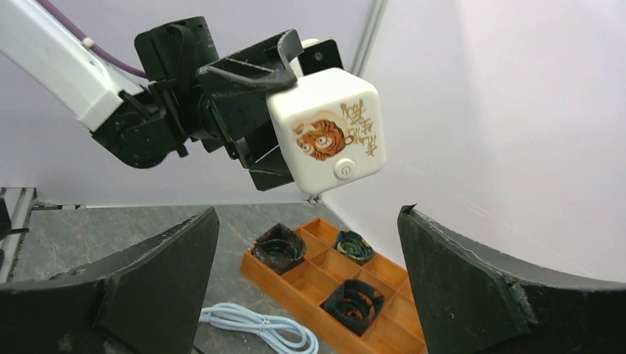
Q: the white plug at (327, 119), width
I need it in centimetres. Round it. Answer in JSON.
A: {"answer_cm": 5}
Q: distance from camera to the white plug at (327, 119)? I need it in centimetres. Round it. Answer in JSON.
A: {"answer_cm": 16}
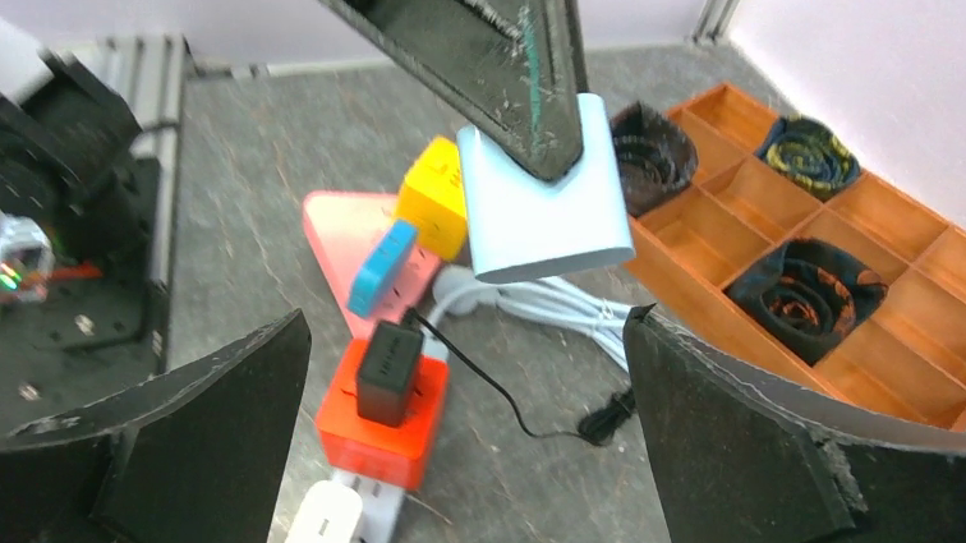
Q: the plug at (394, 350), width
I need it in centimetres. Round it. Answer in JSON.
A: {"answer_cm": 3}
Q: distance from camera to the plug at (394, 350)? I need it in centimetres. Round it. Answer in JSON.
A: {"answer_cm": 27}
